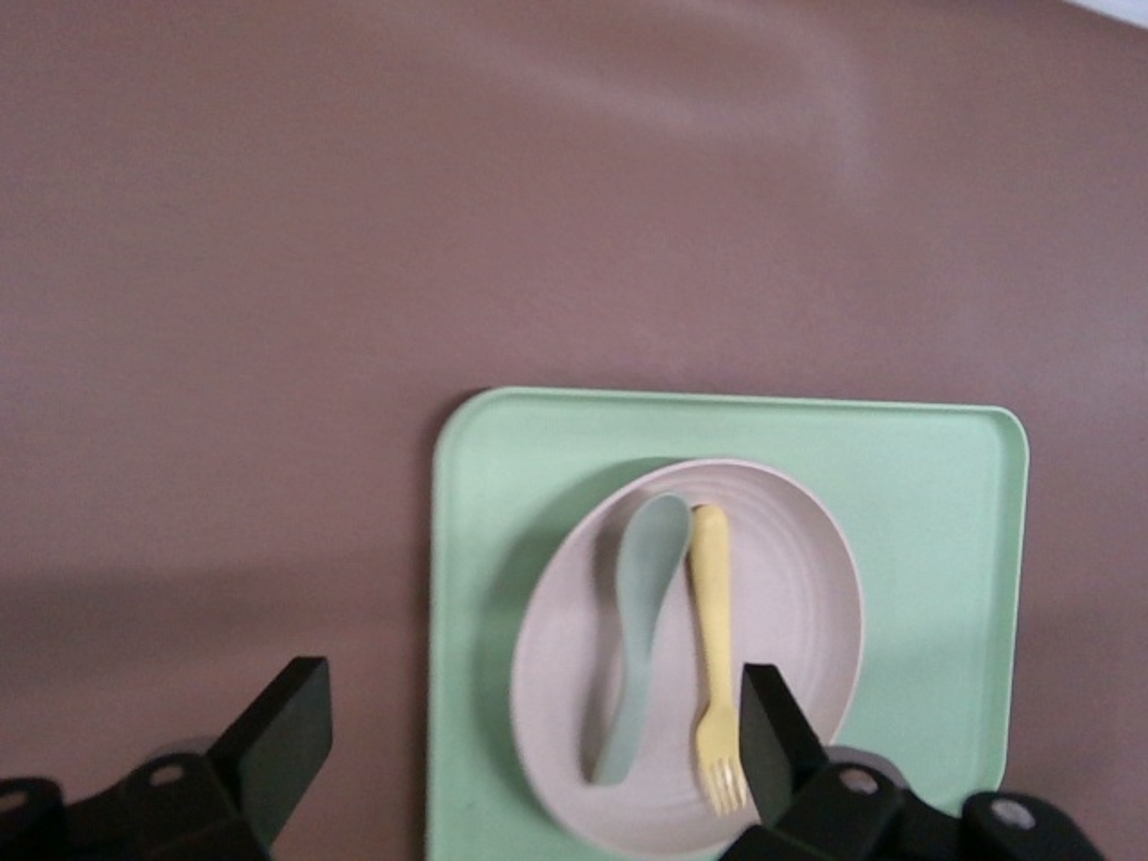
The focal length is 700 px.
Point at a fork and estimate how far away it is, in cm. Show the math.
Position in the image: (714, 736)
Edges: (703, 505), (724, 812)
Span in pixels = sqrt((724 - 703)^2 + (812 - 505)^2) = 308 px
True span: about 16.1 cm
Distance from the camera = focal length * true span / span in pixels = 700 * 16.1 / 308 = 36.6 cm
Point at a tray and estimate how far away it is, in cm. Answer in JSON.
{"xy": [922, 483], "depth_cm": 41.5}
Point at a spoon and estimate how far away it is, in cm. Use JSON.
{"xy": [655, 539], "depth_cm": 32.0}
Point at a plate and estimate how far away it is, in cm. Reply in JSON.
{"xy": [799, 619], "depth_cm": 37.3}
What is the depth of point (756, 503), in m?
0.35
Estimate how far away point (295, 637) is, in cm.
28.6
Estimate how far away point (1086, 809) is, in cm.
49.7
